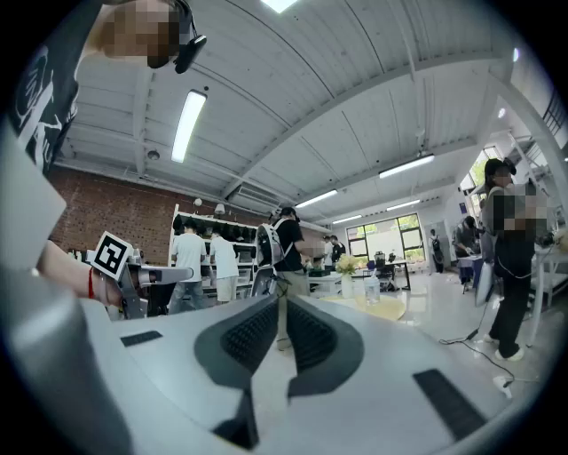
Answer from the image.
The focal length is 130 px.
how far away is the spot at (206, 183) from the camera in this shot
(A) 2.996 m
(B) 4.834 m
A
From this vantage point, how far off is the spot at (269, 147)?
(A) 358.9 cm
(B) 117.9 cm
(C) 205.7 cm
C
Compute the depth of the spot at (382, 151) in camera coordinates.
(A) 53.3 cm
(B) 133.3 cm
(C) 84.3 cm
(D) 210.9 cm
D
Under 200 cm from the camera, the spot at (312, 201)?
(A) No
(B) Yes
A
